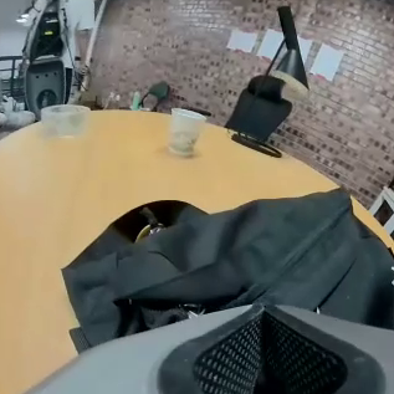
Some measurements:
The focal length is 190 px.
How much larger is the depth of the point at 214,52 than that of the point at 99,201? Answer in meters.
About 1.64 m.
Can you tell how far the point at 132,107 is from the camera? Answer in meters.
About 2.34 m.
which one is more distant the point at 337,337 or the point at 235,87
The point at 235,87.
